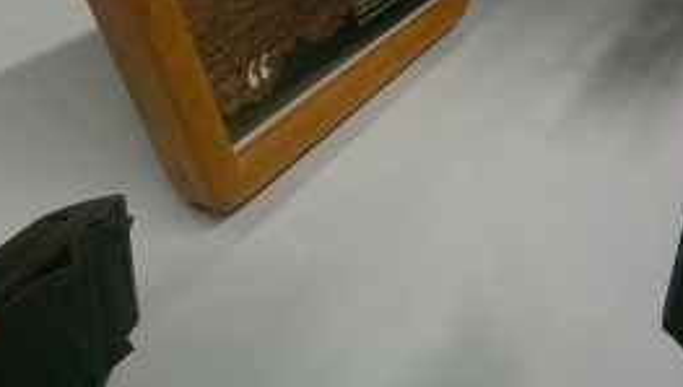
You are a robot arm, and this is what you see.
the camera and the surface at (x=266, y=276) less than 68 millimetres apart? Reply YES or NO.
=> NO
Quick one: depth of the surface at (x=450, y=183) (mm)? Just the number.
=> 202
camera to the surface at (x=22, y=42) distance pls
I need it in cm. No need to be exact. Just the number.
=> 22
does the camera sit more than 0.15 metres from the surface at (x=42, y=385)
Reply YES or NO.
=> NO
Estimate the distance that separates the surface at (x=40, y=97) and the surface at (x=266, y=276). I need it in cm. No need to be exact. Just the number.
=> 11
